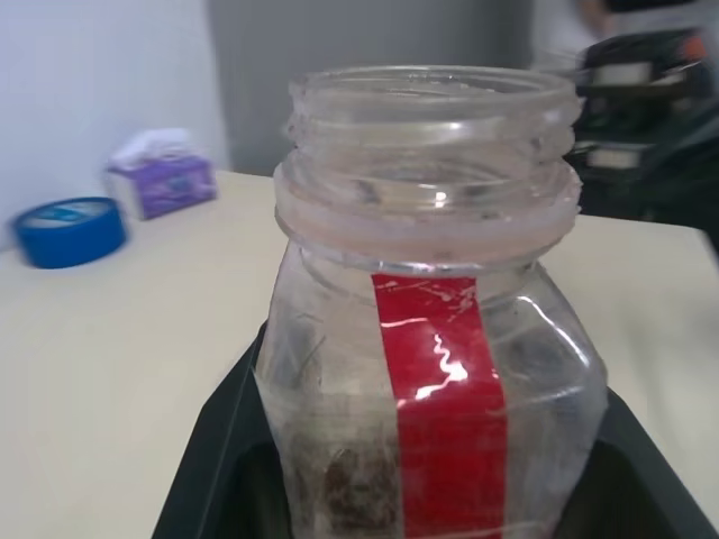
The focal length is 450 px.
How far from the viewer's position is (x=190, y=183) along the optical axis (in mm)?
649

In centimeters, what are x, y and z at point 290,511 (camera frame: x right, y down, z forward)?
(-1.0, 3.5, 6.4)

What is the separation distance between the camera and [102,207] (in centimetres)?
56.4

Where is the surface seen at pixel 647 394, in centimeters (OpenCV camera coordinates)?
(20.1, 8.7, 30.8)

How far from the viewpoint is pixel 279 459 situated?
6.3 centimetres

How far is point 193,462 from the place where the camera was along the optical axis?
6.0cm

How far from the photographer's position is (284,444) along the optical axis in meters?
0.06

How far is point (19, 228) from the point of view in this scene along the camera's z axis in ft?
1.64

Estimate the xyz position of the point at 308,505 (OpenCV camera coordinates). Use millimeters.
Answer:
(-8, 34, 63)

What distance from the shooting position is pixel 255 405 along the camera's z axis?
6.5cm

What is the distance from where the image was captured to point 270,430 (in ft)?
0.20

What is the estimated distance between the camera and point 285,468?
0.06 metres

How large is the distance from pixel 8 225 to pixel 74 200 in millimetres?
80
